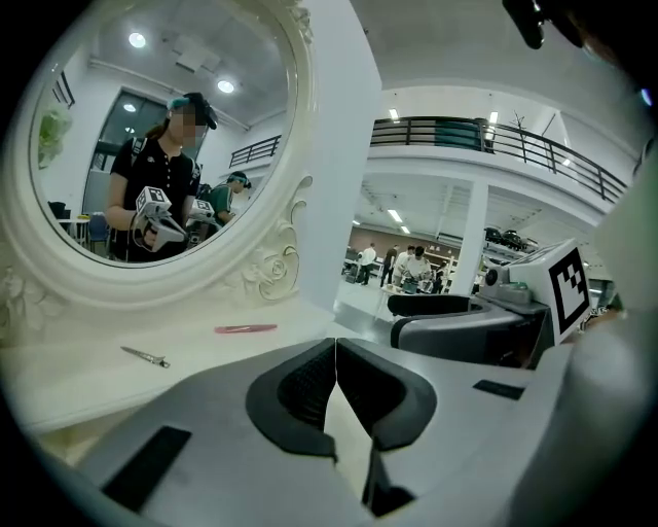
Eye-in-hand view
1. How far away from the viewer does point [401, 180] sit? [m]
The depth is 2.474 m.
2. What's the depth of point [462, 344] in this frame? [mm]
It's 71 mm away.
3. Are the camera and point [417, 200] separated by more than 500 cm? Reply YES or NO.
NO
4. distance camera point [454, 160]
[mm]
Roughly 1656 mm from the viewpoint.
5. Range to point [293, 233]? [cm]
I'd estimate 35.0 cm.
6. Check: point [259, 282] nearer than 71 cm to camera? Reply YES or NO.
YES
